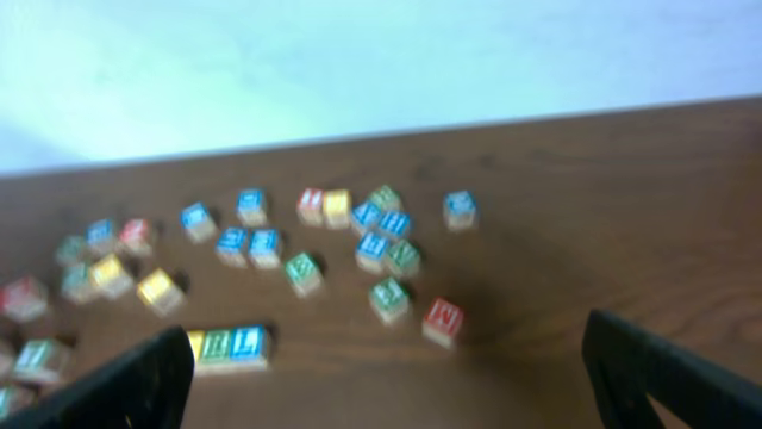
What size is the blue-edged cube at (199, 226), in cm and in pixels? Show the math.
True size ≈ 4.8 cm
Opposite edges: (189, 206), (206, 239)
Size in the image = √((206 - 189)² + (239 - 206)²) = 37 px
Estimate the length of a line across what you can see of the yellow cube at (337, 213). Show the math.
True size ≈ 4.7 cm
Opposite edges: (337, 191), (337, 228)
Size in the image = 228 - 191 = 37 px
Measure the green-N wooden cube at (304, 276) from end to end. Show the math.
True size ≈ 4.3 cm
Opposite edges: (295, 256), (312, 291)
Size in the image = √((312 - 295)² + (291 - 256)²) = 39 px
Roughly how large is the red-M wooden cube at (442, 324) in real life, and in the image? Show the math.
True size ≈ 4.3 cm
Opposite edges: (434, 341), (453, 304)
Size in the image = √((453 - 434)² + (341 - 304)²) = 42 px
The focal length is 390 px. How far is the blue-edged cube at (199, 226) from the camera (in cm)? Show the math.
Distance from the camera = focal length × true size / size in the image = 390 × 4.8 / 37 = 50.6 cm
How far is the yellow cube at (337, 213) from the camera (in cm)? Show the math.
Distance from the camera = focal length × true size / size in the image = 390 × 4.7 / 37 = 49.5 cm
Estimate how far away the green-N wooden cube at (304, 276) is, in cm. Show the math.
Distance from the camera = focal length × true size / size in the image = 390 × 4.3 / 39 = 43.0 cm
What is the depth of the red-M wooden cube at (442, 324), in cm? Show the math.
Distance from the camera = focal length × true size / size in the image = 390 × 4.3 / 42 = 39.9 cm
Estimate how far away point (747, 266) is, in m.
0.41
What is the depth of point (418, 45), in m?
0.50
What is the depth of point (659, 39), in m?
0.52
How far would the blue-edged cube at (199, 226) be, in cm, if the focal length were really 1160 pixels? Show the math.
Distance from the camera = focal length × true size / size in the image = 1160 × 4.8 / 37 = 150.5 cm
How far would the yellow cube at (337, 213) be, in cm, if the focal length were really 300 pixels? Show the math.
Distance from the camera = focal length × true size / size in the image = 300 × 4.7 / 37 = 38.1 cm
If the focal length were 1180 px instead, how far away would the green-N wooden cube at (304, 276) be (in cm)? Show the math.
Distance from the camera = focal length × true size / size in the image = 1180 × 4.3 / 39 = 130.1 cm
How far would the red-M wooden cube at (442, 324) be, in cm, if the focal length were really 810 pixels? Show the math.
Distance from the camera = focal length × true size / size in the image = 810 × 4.3 / 42 = 82.9 cm
